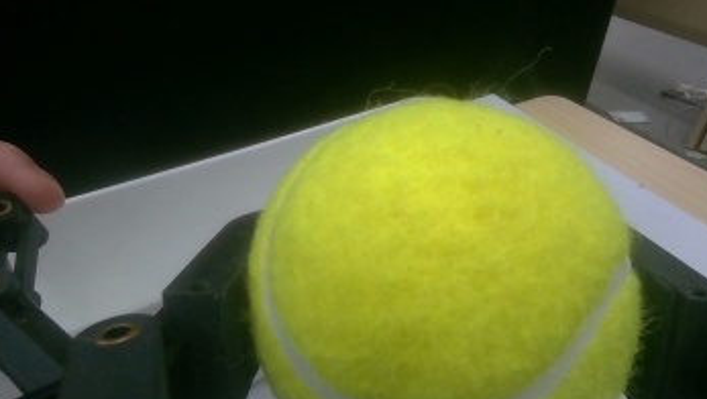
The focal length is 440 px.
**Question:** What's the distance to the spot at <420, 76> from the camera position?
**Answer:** About 115.2 cm.

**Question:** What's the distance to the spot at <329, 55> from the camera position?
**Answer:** About 103.1 cm.

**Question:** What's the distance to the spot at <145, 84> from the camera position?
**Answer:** About 94.2 cm.

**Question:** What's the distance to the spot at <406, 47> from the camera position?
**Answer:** About 108.4 cm.

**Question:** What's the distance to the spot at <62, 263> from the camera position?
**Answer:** About 25.0 cm.

